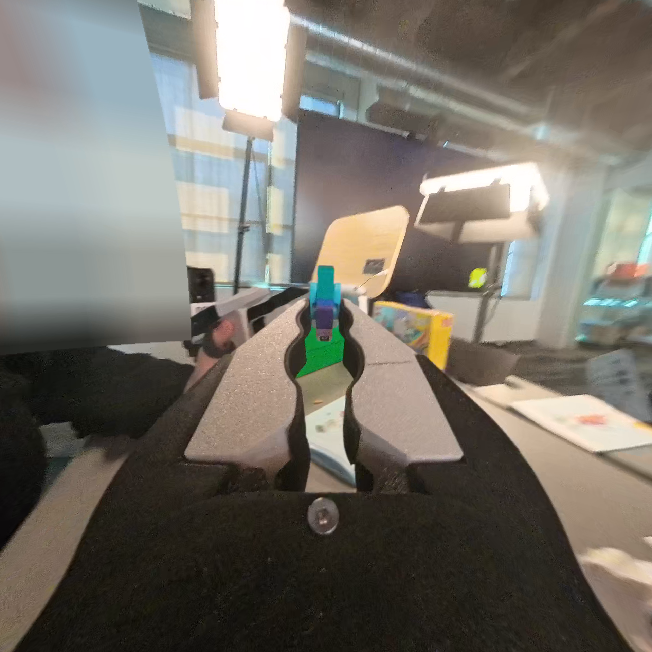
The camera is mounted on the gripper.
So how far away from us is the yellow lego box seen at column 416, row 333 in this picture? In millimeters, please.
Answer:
513 mm
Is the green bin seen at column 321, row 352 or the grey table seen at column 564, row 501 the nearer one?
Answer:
the grey table
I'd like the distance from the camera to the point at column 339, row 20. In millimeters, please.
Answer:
2086 mm
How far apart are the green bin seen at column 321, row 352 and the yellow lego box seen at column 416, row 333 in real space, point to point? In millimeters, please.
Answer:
191 mm
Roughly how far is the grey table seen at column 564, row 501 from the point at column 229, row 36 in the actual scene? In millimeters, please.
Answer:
1276 mm
